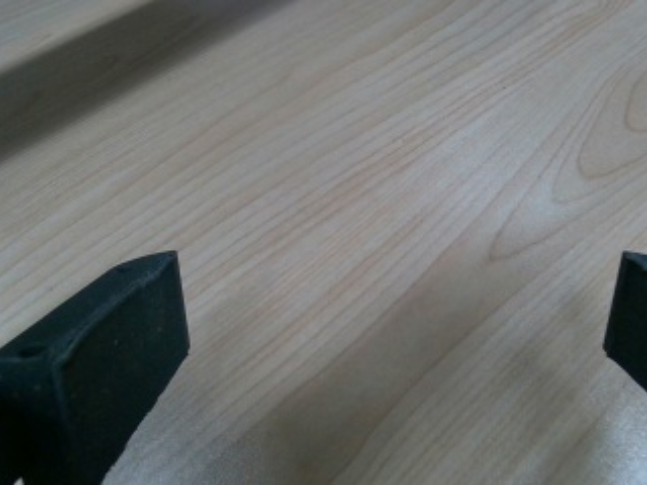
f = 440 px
For pixel (603,259) and pixel (550,413), which is farther from the camera? Tell me briefly. Answer: Comparing how far pixel (603,259) and pixel (550,413) are from the camera, the farther is pixel (603,259).
What is the distance between the camera and pixel (550,397)? Tell me briefly. Answer: Along the camera's viewing axis, pixel (550,397) is 0.137 m out.
From the camera's point of view, is pixel (623,334) or pixel (609,81) farther away? Tell me briefly. Answer: Between pixel (609,81) and pixel (623,334), the object deeper in the scene is pixel (609,81).
I'd like the distance from the camera to pixel (96,344). Tell me briefly. Answer: Pixel (96,344) lies at roughly 0.068 m from the camera.
I want to know how far pixel (102,326) is from the camera. Tell me briefly. Answer: Pixel (102,326) has a depth from the camera of 0.069 m.
